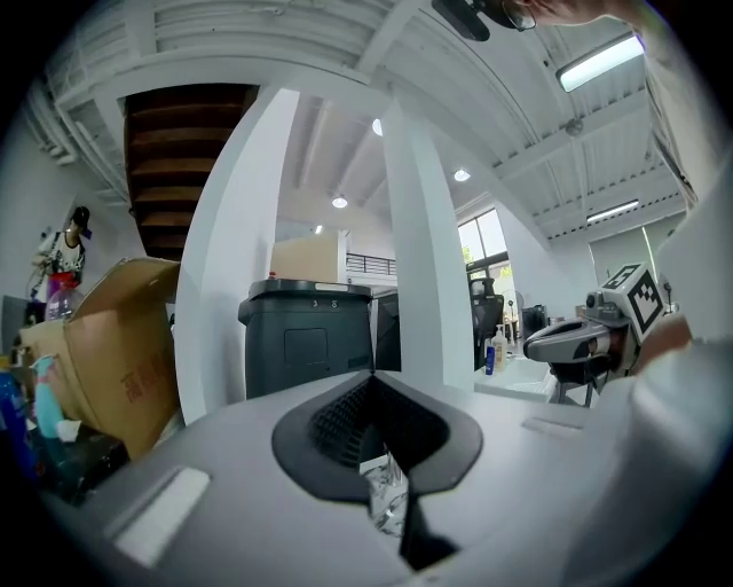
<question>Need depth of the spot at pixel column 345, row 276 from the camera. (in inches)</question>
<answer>74.4 inches</answer>
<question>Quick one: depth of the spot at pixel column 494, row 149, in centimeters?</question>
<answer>129.3 centimeters</answer>
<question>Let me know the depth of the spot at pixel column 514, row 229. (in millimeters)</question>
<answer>3943 millimeters</answer>
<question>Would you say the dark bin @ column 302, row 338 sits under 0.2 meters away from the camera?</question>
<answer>No</answer>
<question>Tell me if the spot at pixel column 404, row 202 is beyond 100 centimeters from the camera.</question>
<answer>No</answer>
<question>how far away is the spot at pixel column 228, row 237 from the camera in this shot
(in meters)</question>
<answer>0.599 meters</answer>
